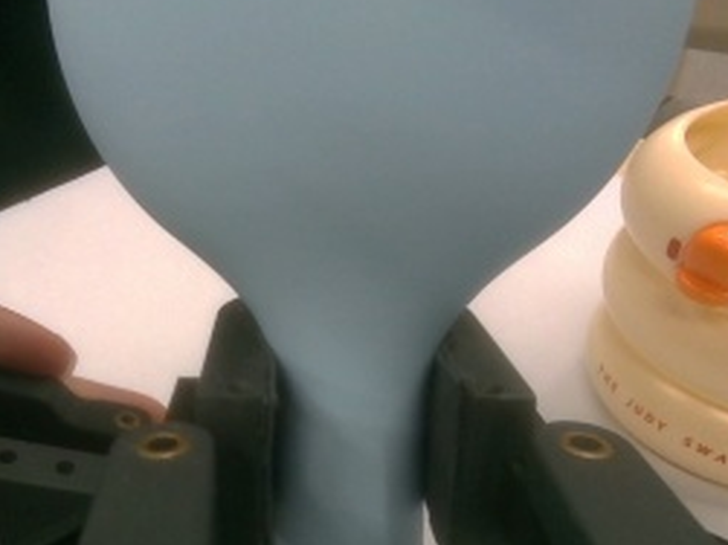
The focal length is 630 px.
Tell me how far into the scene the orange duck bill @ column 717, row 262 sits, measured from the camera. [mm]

approx. 175 mm

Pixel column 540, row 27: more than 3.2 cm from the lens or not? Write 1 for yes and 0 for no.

1

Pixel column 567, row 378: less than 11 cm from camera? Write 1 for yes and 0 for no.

0

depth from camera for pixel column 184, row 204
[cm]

approx. 7.9 cm

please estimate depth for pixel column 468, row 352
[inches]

approx. 3.4 in

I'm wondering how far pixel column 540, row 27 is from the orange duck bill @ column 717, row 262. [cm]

approx. 12.9 cm

